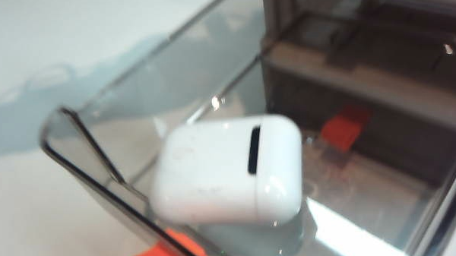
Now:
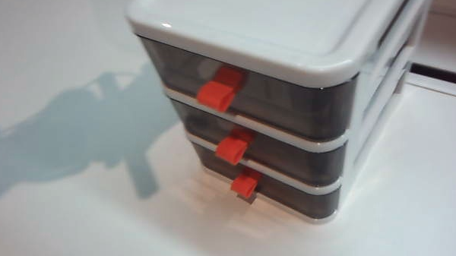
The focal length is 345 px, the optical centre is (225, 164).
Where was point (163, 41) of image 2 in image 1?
out of view
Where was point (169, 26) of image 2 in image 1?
out of view
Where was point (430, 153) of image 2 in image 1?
out of view
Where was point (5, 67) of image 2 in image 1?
[35, 25]
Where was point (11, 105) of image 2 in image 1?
[34, 58]
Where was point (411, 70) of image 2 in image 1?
out of view
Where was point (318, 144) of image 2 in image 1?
out of view
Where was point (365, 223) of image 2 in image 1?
out of view
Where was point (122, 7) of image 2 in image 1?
out of view
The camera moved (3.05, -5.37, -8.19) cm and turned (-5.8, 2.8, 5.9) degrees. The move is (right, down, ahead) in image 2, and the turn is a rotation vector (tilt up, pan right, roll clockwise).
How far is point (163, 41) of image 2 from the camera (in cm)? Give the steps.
Same point in image 1: out of view, so can't triangulate
Depth by eye: about 18.3 cm
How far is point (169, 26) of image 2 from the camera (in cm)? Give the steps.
Same point in image 1: out of view, so can't triangulate
Depth by eye: about 17.6 cm
